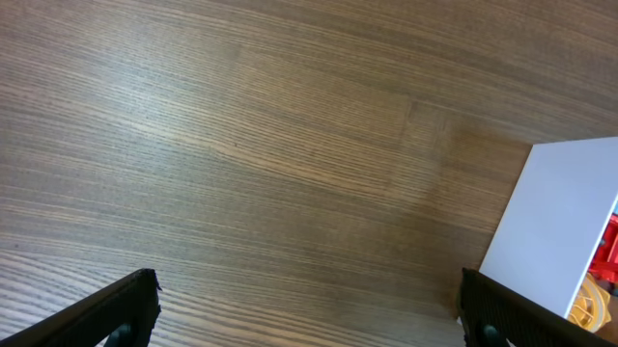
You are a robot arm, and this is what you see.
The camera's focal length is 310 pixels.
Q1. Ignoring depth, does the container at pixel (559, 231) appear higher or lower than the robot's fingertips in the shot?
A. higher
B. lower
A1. A

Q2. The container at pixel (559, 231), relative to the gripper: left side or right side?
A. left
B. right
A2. B

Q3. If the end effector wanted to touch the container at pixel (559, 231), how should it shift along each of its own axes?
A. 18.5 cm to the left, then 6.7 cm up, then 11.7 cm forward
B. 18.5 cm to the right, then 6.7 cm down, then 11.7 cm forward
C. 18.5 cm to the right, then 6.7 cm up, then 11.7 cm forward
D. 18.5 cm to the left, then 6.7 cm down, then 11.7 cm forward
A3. B

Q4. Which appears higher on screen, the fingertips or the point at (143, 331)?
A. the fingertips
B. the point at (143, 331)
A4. A

